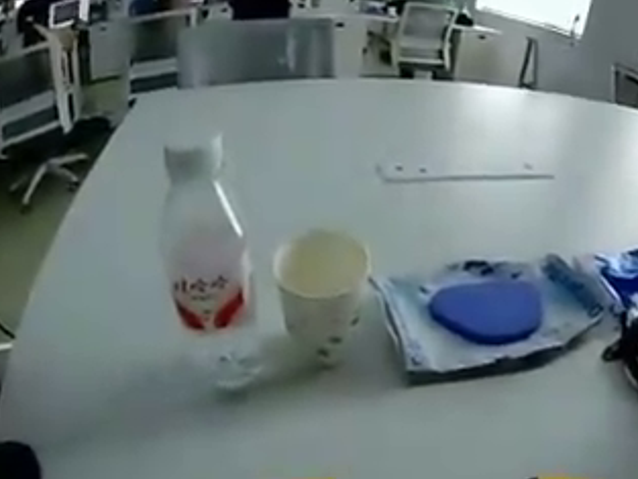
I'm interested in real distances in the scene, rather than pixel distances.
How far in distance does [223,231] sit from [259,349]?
0.128 m

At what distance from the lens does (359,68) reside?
3178 mm

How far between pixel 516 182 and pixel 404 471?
0.489m

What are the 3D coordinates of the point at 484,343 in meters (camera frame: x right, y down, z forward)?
(0.132, 0.084, 0.322)

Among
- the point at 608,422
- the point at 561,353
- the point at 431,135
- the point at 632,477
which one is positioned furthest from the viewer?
the point at 431,135

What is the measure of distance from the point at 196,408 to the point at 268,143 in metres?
0.482

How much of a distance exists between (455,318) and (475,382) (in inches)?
2.37

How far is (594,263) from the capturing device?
1.248 feet

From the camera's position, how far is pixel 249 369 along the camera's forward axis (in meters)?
0.299

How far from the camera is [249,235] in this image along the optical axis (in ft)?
1.527

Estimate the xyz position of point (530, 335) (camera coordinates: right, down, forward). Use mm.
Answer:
(179, 81, 328)

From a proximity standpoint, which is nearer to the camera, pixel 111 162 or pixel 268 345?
pixel 268 345

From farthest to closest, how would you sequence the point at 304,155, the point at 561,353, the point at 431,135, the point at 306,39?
the point at 306,39, the point at 431,135, the point at 304,155, the point at 561,353

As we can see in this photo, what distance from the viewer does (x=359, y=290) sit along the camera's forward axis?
0.280 meters

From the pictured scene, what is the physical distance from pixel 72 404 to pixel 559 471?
366mm

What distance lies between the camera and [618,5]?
7.376 ft

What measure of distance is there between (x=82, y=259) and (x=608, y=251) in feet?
2.052

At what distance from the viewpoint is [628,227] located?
498mm

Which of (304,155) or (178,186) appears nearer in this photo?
(178,186)

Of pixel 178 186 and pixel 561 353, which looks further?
pixel 561 353

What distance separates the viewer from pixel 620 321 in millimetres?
336

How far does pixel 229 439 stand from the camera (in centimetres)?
26.4

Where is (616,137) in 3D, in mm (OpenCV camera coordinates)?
(720, -285, 873)
